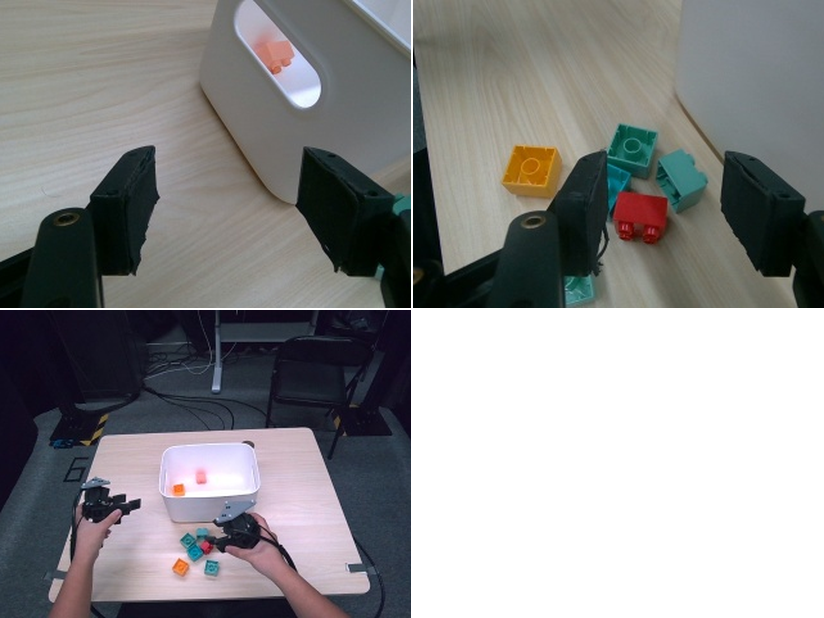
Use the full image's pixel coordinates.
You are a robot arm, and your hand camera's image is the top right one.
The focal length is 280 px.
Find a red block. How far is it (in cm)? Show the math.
Location: (640, 214)
Opposite edges: (613, 214), (665, 220)
Size in the image = √((665 − 613)² + (220 − 214)²) = 52 px
Real size ≈ 3.1 cm
Distance from the camera = focal length × real size / size in the image = 280 × 3.1 / 52 = 16.7 cm
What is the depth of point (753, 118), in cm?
15.8
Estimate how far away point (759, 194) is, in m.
0.076
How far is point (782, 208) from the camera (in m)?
0.070
